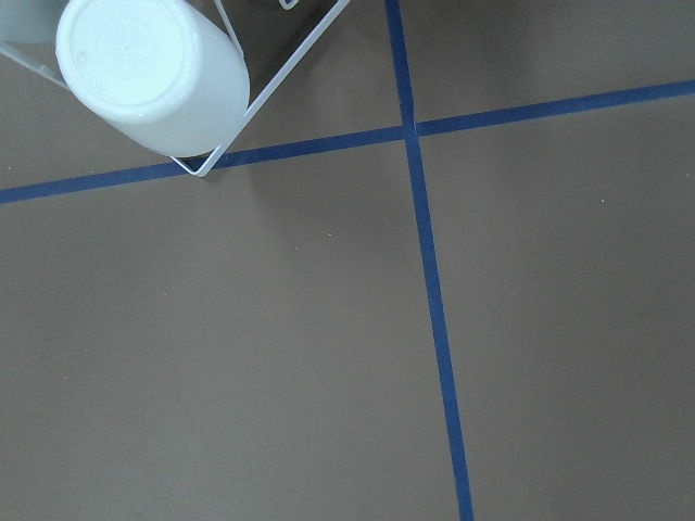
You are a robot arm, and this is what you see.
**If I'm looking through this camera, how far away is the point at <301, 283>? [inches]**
14.9 in

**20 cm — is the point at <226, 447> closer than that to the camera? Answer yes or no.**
No

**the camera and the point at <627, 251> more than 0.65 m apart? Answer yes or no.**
No

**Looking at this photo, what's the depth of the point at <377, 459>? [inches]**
15.0 in

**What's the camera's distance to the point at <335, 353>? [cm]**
38.0 cm

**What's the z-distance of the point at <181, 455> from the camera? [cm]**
38.8 cm

